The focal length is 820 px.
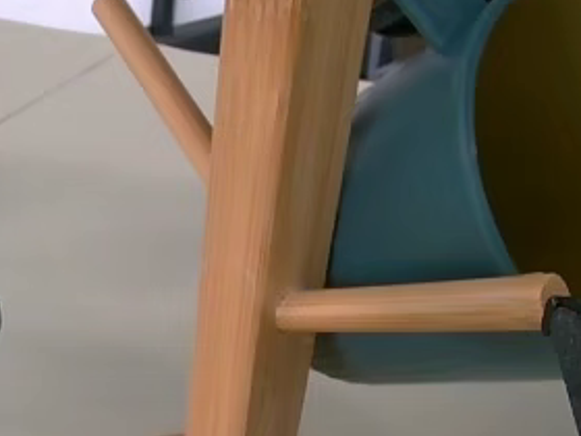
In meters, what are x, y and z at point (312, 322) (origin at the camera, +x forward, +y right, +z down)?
(0.164, 0.004, 0.021)

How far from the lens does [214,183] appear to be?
0.543ft

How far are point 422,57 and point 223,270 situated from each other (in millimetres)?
61

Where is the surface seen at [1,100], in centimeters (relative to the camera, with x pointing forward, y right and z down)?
(55.0, -19.9, -8.1)

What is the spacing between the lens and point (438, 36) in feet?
0.538

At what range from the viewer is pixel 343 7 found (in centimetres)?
14.9

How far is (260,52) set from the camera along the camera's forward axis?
15.0 cm

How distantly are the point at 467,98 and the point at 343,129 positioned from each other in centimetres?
2.4

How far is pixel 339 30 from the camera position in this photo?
15.1 centimetres

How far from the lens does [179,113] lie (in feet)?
0.553

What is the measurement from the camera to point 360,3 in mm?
151

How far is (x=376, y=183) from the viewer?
0.546 ft

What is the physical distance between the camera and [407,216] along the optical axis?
160mm

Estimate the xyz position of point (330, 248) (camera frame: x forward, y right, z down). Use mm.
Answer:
(176, 8, 7)
